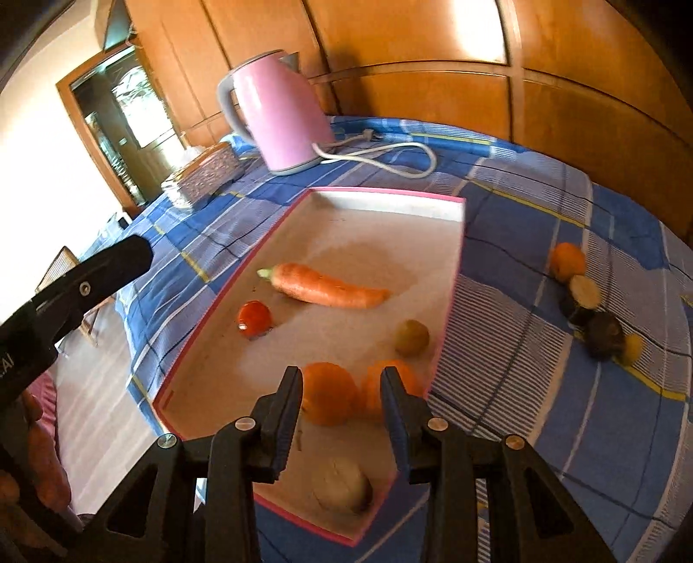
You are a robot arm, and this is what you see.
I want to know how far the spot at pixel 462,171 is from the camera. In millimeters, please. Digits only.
316

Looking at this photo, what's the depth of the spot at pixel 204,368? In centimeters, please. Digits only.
21.6

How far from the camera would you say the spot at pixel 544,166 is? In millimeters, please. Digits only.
277

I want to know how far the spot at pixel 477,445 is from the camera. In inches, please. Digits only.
2.7

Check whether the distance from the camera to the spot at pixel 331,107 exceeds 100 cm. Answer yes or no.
no

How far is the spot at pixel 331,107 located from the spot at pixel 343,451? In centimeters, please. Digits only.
65.5

